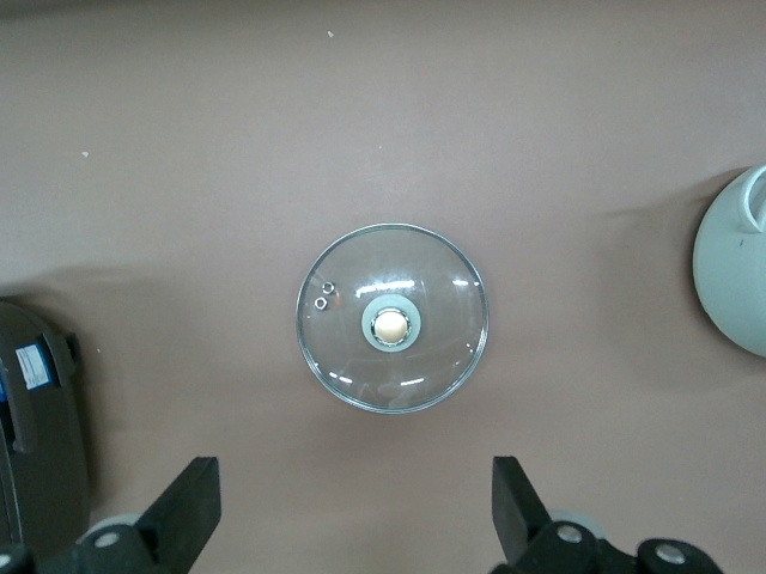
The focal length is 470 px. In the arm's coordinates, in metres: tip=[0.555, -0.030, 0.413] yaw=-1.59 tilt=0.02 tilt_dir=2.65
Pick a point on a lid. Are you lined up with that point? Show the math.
Lid: at (395, 316)
Going straight down, the gripper lands at: (382, 307)
Offset right in the image ≈ 0.016 m
Offset up in the image ≈ -0.008 m
Image right, in the arm's axes = (cos(yaw), sin(yaw)) = (cos(-1.59), sin(-1.59)) = (-0.019, -1.000)
Image up, in the arm's axes = (-sin(yaw), cos(yaw)) = (1.000, -0.019)
Move = offset right · image right + offset up · image up = 0.016 · (-0.019, -1.000) + (-0.008) · (1.000, -0.019) = (-0.008, -0.016) m
Goal = tip + move = (0.555, -0.030) + (-0.008, -0.016) = (0.547, -0.046) m
Distance to move = √((-0.008)² + (-0.016)²) = 0.018 m
Lined up (within 0.02 m)? 0.018 < 0.02, so yes
